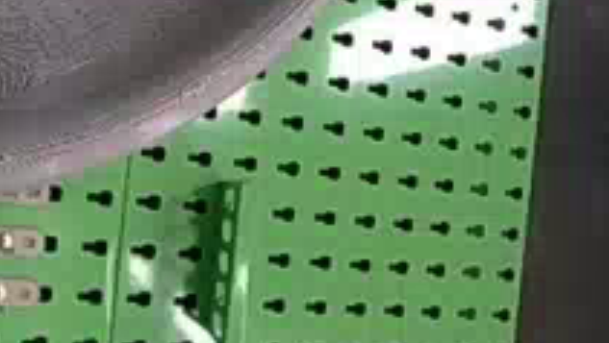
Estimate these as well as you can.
Input: How far off is the spot at x=359, y=136 from whoever took this picture?
A. 173 cm
B. 46 cm
C. 72 cm
D. 111 cm
Output: C
Input: From the camera's point of view, is the spot at x=62, y=327 or the spot at x=480, y=116 farther away?
A. the spot at x=62, y=327
B. the spot at x=480, y=116
Output: B
Input: How far is the spot at x=342, y=171 to the spot at x=454, y=240?
A. 9 cm
B. 3 cm
C. 17 cm
D. 5 cm
Output: C
Input: What depth does the camera see the spot at x=454, y=240 at?
A. 43 cm
B. 77 cm
Output: B
